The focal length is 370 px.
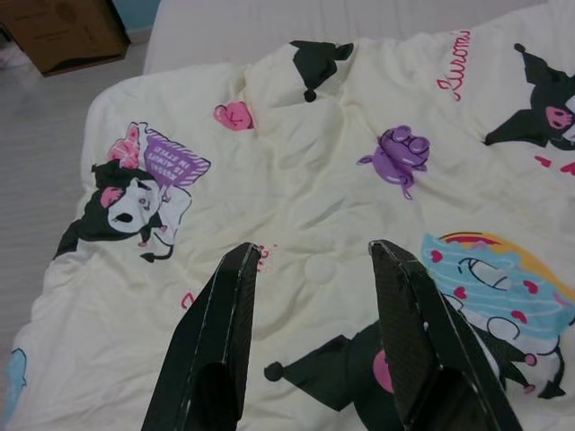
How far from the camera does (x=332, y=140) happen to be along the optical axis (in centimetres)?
54.9

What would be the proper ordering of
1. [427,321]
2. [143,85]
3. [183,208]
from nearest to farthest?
[427,321]
[183,208]
[143,85]

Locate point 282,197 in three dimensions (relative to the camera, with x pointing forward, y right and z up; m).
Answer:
(0.510, -0.012, 0.029)

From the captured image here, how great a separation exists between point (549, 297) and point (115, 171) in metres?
0.59

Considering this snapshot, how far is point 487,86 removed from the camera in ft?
1.86

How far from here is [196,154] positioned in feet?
1.84

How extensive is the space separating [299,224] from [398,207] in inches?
5.11

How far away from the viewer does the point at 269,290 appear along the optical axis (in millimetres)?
436

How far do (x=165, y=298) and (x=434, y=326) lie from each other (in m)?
0.43

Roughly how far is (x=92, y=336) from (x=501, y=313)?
46.0 cm

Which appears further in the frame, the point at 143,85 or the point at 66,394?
the point at 143,85

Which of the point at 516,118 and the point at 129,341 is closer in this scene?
the point at 129,341

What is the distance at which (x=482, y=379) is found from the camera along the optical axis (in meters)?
0.07

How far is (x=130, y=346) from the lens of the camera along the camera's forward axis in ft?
1.39

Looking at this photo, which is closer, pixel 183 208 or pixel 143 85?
pixel 183 208

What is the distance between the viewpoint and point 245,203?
511 millimetres

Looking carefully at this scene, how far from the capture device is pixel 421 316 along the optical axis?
0.253 ft

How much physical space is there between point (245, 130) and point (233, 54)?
0.31 meters

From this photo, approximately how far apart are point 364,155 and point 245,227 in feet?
0.65

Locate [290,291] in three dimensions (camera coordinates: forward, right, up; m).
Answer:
(0.432, -0.001, -0.086)

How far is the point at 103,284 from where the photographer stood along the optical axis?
0.48 metres

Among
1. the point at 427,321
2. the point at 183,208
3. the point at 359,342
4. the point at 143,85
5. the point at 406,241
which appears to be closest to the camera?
the point at 427,321

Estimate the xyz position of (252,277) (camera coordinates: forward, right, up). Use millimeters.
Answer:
(101, -10, -16)
